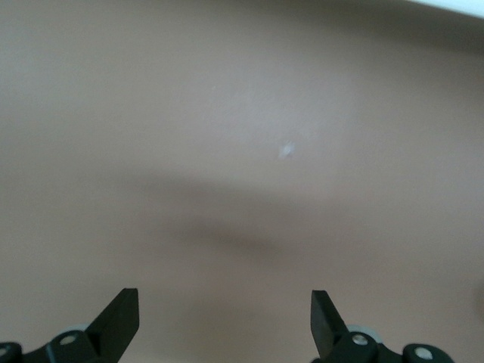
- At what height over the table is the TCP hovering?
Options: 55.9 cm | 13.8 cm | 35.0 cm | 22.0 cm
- 35.0 cm
